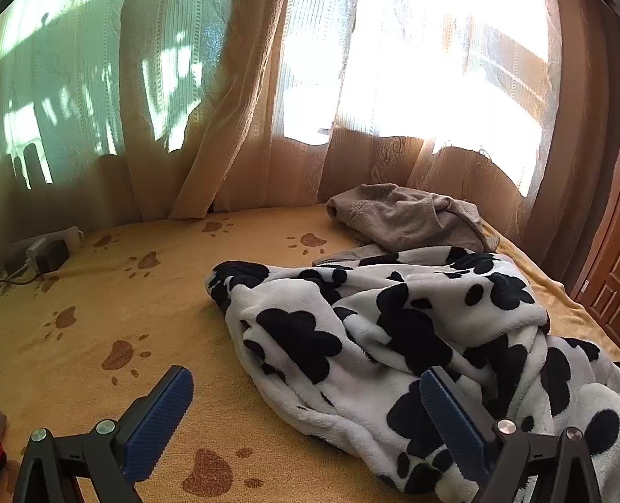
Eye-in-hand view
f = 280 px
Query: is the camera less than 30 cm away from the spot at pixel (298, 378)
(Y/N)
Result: Y
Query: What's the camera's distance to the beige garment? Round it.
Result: Along the camera's viewing axis, the beige garment is 40 cm out.
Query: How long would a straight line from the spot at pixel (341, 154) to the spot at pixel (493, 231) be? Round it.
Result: Going straight from the spot at pixel (341, 154) to the spot at pixel (493, 231) covers 37 cm.
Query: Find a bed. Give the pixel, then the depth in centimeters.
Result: (78, 312), 27 cm
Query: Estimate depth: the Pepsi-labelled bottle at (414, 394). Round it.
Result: I can't answer that: there isn't a Pepsi-labelled bottle in the photo.
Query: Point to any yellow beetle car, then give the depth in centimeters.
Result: I'd need a view that shows the yellow beetle car, and this one doesn't.
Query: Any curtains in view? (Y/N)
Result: Y
